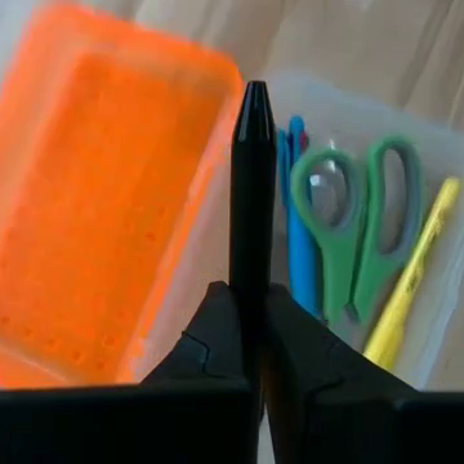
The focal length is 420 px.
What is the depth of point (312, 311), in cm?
23.4
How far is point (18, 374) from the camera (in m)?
0.265
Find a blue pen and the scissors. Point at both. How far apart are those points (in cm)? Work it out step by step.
Blue pen: at (299, 239), depth ~ 23.5 cm
Scissors: at (362, 268), depth ~ 23.1 cm
Gap in the image plane ~ 3.8 cm
Depth gap = 23.5 - 23.1 = 0.4 cm
Total distance = sqrt(gap in the image plane**2 + depth gap**2) = sqrt(3.8**2 + 0.4**2) = 3.8 cm
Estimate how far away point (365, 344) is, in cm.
23.5
